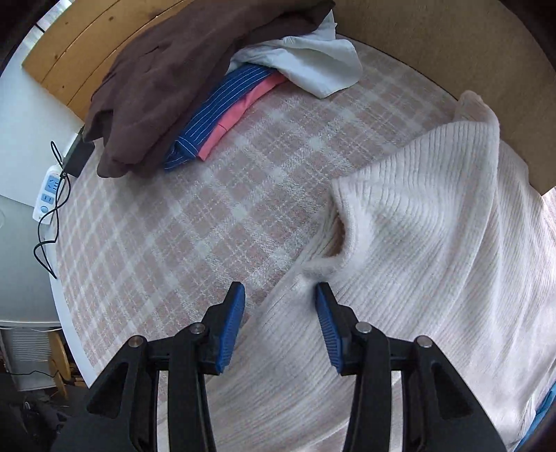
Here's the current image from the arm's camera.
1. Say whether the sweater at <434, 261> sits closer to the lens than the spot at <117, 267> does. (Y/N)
Y
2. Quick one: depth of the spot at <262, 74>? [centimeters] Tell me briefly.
In this image, the depth of the spot at <262, 74> is roughly 15.5 cm.
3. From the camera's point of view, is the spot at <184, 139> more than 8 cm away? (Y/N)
Y
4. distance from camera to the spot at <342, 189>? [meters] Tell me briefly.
The depth of the spot at <342, 189> is 0.115 m.
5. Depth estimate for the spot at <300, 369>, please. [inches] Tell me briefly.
From the viewpoint of this photo, the spot at <300, 369> is 4.8 in away.
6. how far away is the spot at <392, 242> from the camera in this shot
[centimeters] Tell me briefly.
The estimated depth of the spot at <392, 242> from the camera is 11.9 cm.
